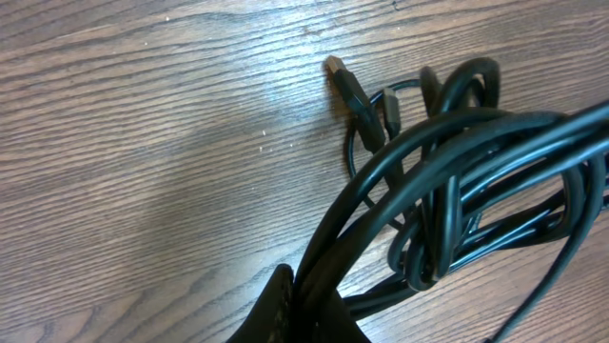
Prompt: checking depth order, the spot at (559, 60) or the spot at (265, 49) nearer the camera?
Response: the spot at (265, 49)

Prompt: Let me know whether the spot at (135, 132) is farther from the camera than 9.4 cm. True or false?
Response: true

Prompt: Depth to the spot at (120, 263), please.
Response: approximately 20.4 cm

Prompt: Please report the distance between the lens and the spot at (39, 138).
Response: approximately 18.4 cm

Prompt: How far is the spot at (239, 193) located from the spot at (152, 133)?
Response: approximately 6.6 cm

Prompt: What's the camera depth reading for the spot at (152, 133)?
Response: approximately 19.3 cm

